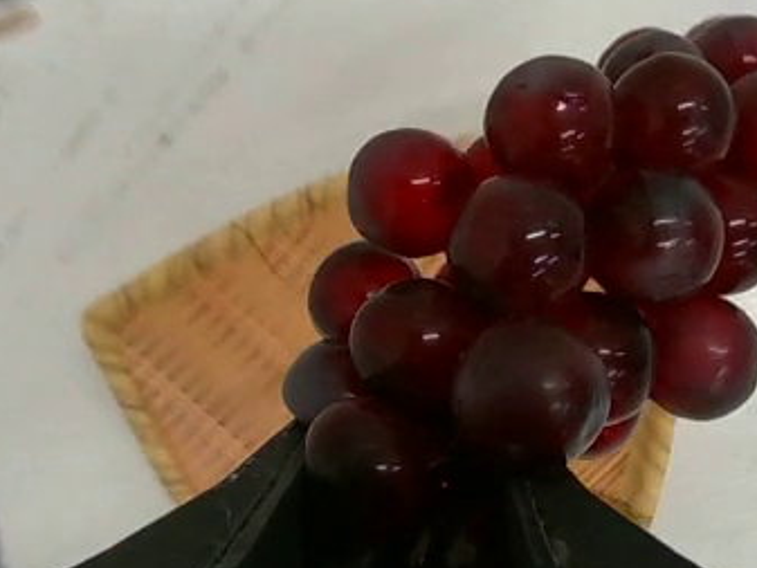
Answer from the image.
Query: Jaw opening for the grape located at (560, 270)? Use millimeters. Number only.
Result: 20
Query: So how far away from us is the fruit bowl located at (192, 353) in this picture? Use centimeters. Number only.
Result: 33.7
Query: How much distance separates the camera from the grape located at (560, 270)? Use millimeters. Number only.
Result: 130
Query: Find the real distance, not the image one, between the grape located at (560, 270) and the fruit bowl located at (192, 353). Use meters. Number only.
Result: 0.236
